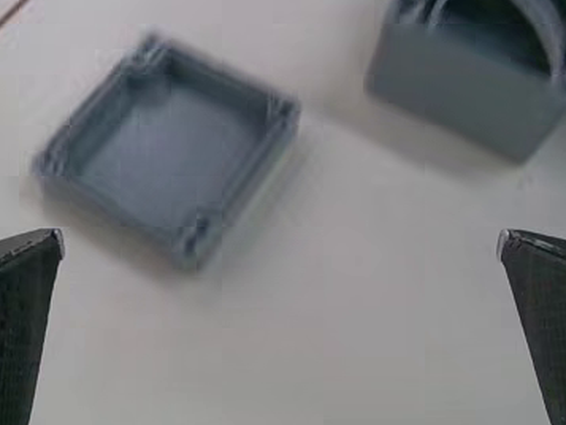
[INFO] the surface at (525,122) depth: 23.3 cm
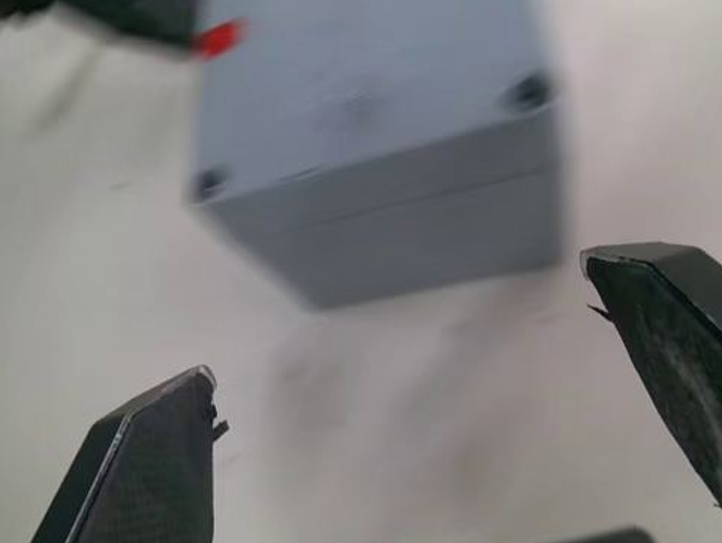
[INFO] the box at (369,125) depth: 10.6 cm
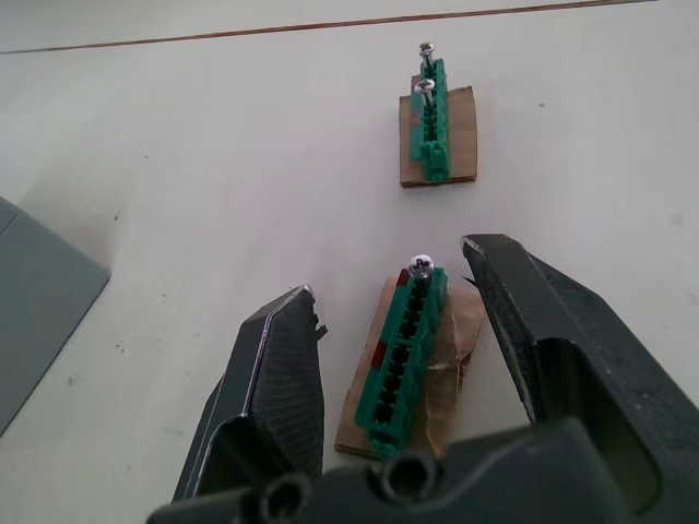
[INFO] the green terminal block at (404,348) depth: 10.0 cm
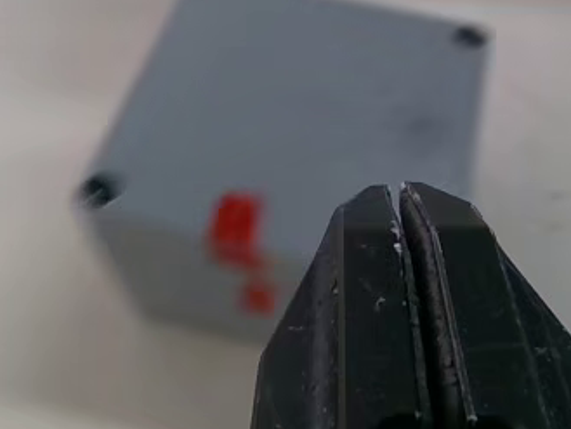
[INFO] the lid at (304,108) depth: 14.4 cm
